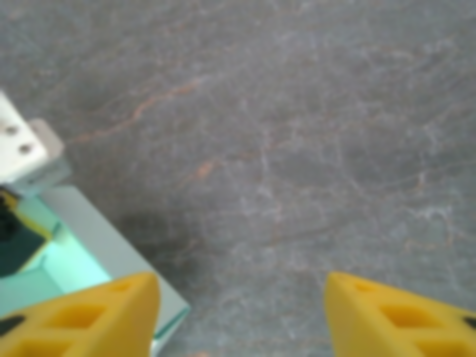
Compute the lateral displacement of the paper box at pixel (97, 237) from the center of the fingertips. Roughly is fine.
11 cm to the left
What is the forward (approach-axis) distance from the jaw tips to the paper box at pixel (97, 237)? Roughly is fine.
Around 11 cm
